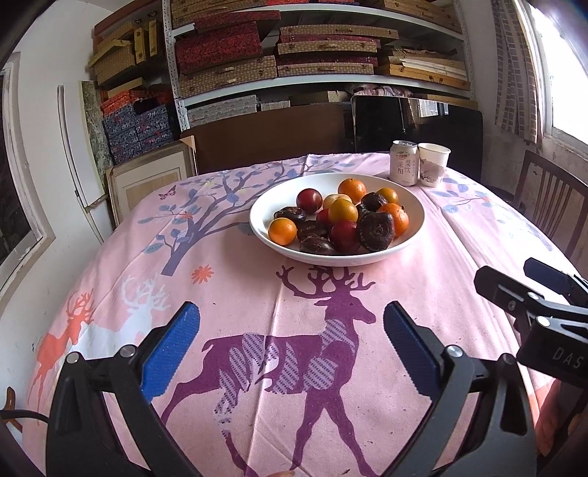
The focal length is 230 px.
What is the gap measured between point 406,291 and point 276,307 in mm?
138

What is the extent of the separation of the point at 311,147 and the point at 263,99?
429mm

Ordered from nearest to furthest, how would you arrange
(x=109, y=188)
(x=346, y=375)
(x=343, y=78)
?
(x=346, y=375) < (x=343, y=78) < (x=109, y=188)

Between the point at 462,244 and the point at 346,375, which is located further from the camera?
the point at 462,244

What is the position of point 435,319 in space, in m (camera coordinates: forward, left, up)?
(0.178, -0.140, -0.075)

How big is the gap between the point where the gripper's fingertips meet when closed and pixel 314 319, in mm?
86

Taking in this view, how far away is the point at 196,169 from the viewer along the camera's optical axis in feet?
3.553

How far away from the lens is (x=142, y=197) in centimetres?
110.1

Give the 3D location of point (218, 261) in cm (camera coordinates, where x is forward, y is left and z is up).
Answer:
(29.0, 9.6, -2.6)

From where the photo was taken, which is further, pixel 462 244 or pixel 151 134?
pixel 151 134

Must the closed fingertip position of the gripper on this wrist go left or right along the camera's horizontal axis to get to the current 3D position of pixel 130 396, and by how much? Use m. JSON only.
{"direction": "left", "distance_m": 0.047}

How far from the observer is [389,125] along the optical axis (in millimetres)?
992

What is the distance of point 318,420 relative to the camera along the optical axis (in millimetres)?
126

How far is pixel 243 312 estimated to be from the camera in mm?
220

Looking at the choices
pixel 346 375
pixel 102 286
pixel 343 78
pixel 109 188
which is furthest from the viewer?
pixel 109 188

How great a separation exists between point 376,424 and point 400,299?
12.8 centimetres

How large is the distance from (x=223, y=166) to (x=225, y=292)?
3.473 feet

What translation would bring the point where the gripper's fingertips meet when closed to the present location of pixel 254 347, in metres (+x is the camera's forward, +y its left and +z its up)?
(0.055, 0.033, -0.060)

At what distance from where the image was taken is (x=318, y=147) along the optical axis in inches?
44.32

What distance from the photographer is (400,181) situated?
422mm

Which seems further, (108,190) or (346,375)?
(108,190)

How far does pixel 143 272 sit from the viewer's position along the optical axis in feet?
0.934

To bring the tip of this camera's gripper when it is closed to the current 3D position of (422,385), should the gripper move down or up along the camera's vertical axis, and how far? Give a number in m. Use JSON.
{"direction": "down", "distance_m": 0.020}

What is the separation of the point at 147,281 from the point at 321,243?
24.1cm

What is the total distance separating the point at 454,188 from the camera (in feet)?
1.247

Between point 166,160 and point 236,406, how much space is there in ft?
4.123

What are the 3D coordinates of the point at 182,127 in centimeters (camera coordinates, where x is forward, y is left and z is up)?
(104.4, 61.0, 63.7)
